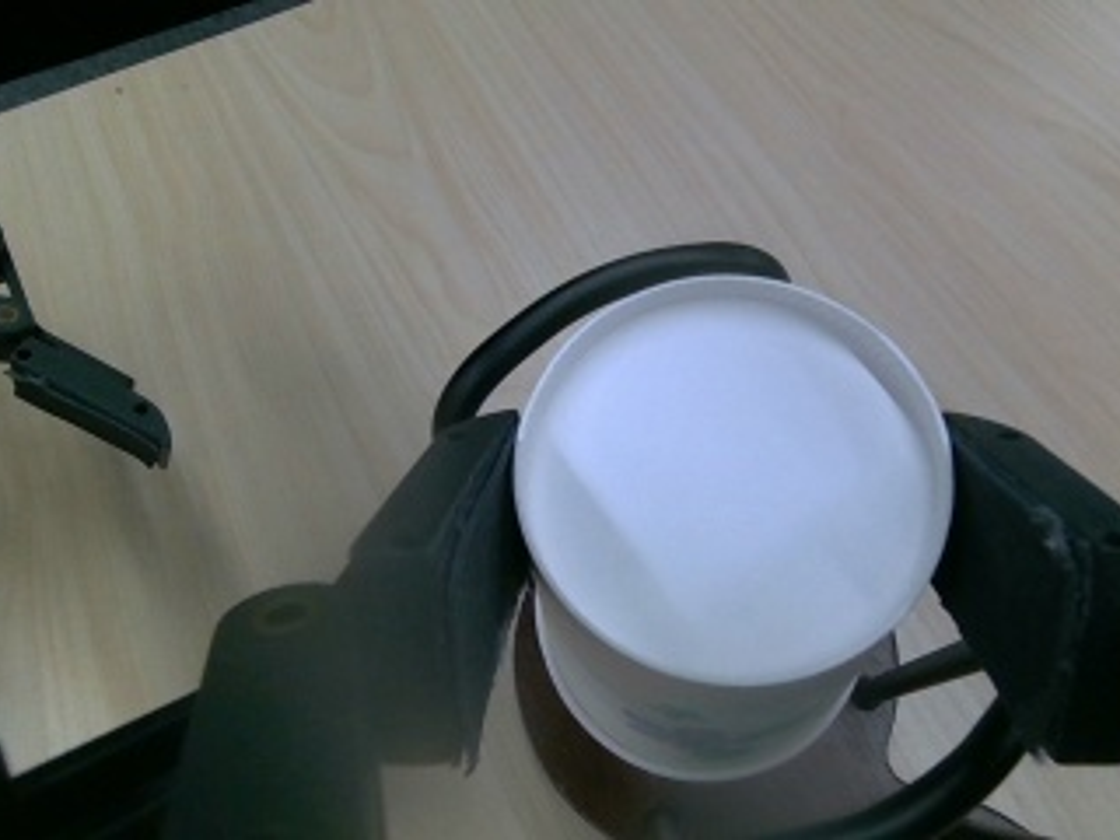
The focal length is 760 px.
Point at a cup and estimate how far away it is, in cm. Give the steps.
Location: (729, 481)
Endpoints: (533, 393), (881, 635)
Size in pixels = sqrt((881 - 533)^2 + (635 - 393)^2) = 424 px
Physical size: about 4.7 cm
Depth = focal length * physical size / size in pixels = 760 * 4.7 / 424 = 8.4 cm
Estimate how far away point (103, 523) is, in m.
0.241
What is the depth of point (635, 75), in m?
0.324
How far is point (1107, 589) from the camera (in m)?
0.069
